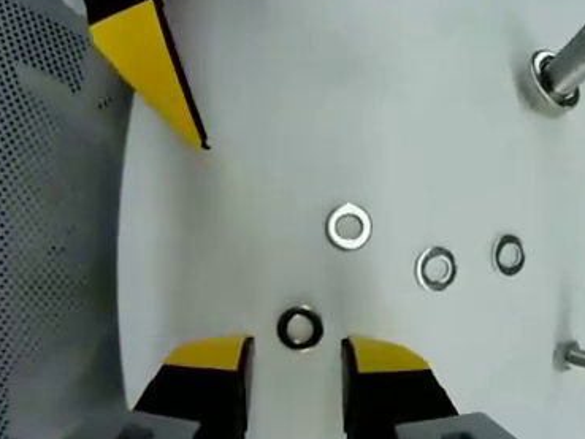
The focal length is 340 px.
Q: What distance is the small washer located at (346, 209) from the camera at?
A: 5.4 inches
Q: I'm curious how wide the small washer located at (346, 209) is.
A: 0.8 inches
